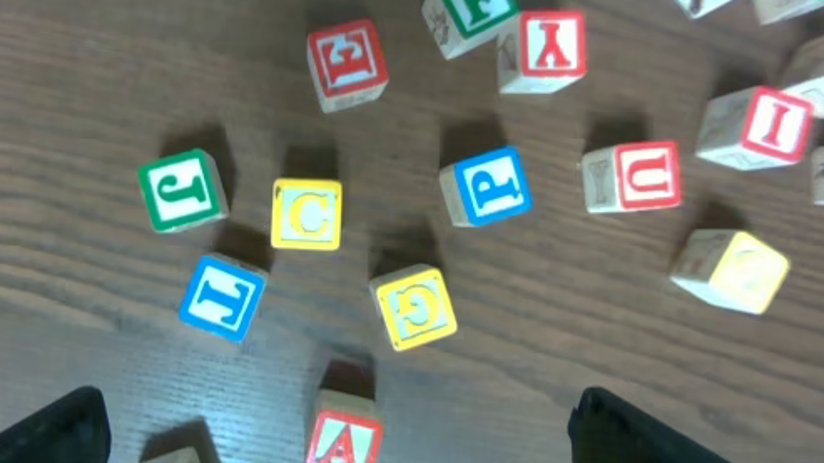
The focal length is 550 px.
Question: I'm curious how wide the yellow cube @ (x=412, y=300) is.
A) 1 inch
B) 5 inches
C) 9 inches
D) 2 inches
Answer: A) 1 inch

Question: Quick one: is the blue-framed cube @ (x=483, y=183) under 0.7 inches wide?
A) Yes
B) No
Answer: B) No

Question: camera to the blue-framed cube @ (x=483, y=183) distance pls
A) 15 inches
B) 10 inches
Answer: B) 10 inches

